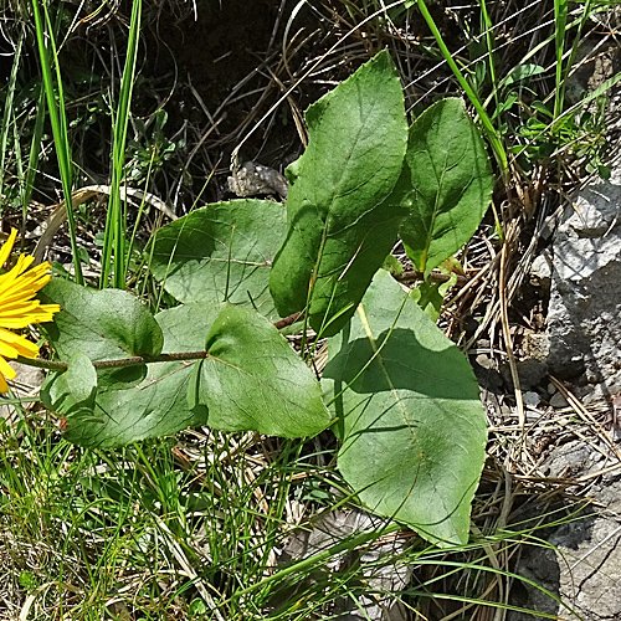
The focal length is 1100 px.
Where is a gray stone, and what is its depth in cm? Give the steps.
Pixel: (257, 180)
Edge pixels: (227, 178), (287, 185)
Size in pixels = √((287 - 227)² + (185 - 178)²) = 60 px
Real size ≈ 2.8 cm
Depth = focal length · real size / size in pixels = 1100 · 2.8 / 60 = 51.3 cm
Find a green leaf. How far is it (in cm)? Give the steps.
Pixel: (342, 198)
Edge pixels: (312, 324), (379, 54)
Size in pixels = √((379 - 312)² + (324 - 54)²) = 278 px
Real size ≈ 9.4 cm
Depth = focal length · real size / size in pixels = 1100 · 9.4 / 278 = 37.2 cm
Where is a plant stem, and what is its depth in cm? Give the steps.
Pixel: (137, 358)
Edge pixels: (18, 360), (301, 316)
Size in pixels = √((301 - 18)² + (360 - 316)²) = 286 px
Real size ≈ 9.3 cm
Depth = focal length · real size / size in pixels = 1100 · 9.3 / 286 = 35.8 cm
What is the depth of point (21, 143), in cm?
51.9
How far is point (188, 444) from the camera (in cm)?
46.3
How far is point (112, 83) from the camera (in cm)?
51.0
